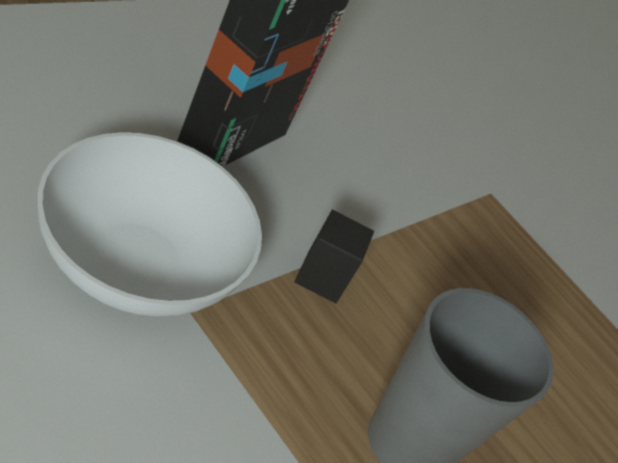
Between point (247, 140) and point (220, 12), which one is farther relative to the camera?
point (220, 12)

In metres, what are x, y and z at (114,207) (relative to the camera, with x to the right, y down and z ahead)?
(-0.131, -0.016, 0.679)

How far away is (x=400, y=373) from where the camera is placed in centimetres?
59.2

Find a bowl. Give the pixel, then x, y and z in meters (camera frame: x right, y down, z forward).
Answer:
[147, 224], at (-0.109, -0.005, 0.683)

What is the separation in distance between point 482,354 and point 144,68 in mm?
357

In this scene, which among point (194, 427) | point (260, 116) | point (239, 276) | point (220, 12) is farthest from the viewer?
point (220, 12)

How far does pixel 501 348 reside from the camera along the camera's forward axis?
0.612 metres

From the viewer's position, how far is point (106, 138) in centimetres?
66.3

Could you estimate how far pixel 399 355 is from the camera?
692 mm

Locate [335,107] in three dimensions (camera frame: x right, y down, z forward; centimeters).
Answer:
(2.2, -10.5, 85.2)

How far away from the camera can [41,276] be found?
628 millimetres

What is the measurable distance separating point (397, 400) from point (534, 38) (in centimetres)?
58.1

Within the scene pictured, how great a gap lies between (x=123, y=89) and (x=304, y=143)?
0.148 m

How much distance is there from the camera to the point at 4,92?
2.373 feet

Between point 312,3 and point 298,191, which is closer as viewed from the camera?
point 312,3

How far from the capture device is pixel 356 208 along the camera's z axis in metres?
0.777

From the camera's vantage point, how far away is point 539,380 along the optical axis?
1.900 ft

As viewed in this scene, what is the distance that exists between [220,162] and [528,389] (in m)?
0.287
